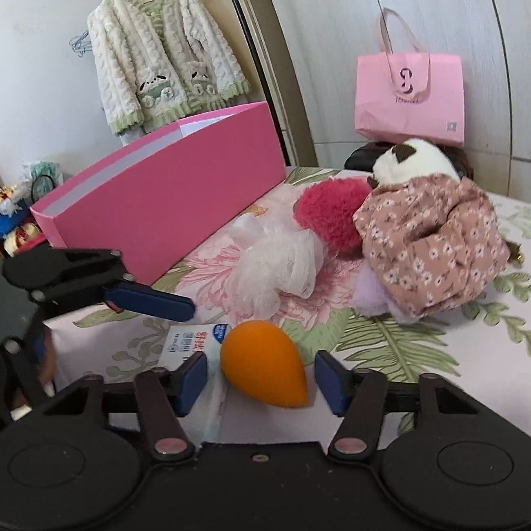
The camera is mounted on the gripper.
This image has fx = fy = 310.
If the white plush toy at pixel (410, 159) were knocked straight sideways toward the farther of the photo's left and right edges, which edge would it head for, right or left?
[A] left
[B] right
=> A
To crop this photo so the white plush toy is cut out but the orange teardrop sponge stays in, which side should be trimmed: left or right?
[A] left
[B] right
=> B
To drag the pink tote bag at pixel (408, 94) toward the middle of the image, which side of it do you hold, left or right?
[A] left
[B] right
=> A
